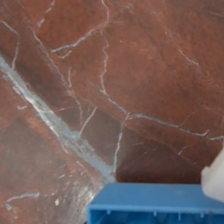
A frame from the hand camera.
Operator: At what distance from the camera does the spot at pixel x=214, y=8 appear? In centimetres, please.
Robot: 8 cm
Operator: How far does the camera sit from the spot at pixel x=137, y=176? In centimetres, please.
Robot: 10 cm
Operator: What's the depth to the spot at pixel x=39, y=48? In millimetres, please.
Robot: 112 mm
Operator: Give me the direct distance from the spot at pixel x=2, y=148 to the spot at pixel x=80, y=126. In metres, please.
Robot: 0.04 m
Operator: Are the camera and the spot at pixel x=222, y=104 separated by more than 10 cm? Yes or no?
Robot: No
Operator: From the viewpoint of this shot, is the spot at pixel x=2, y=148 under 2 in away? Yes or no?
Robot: No
